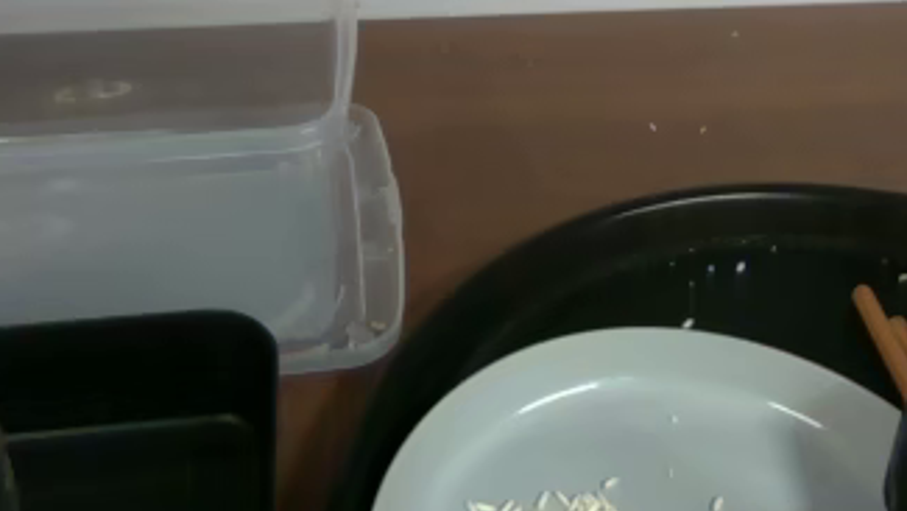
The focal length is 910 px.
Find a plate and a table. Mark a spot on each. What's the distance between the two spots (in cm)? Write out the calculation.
Plate: at (682, 439), depth ≈ 30.4 cm
Table: at (679, 104), depth ≈ 52.6 cm
Difference in the image plane ≈ 13.1 cm
Depth difference = 52.6 - 30.4 = 22.2 cm
Straight-line distance = √(difference in the image plane² + depth difference²) = √(13.1² + 22.2²) = 25.8 cm
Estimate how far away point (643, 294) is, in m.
0.373
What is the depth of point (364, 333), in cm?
35.0
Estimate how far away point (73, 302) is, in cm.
31.3
